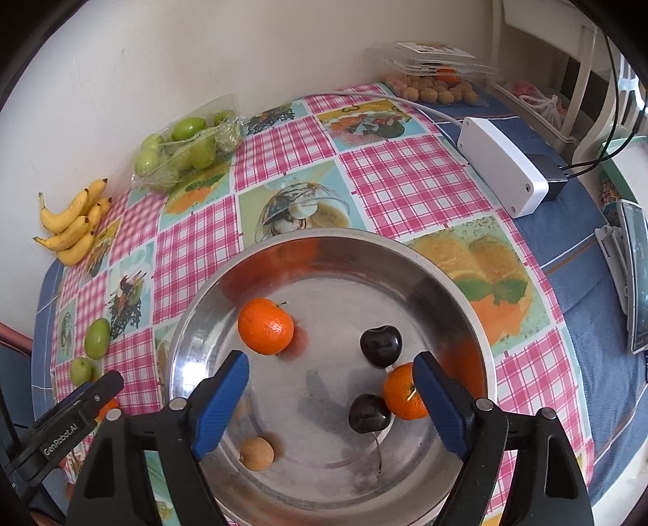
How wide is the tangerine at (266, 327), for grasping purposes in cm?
The tangerine at (266, 327) is approximately 4.1 cm in width.
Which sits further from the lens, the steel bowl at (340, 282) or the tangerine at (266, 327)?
In this photo, of the tangerine at (266, 327) and the steel bowl at (340, 282), the more distant one is the steel bowl.
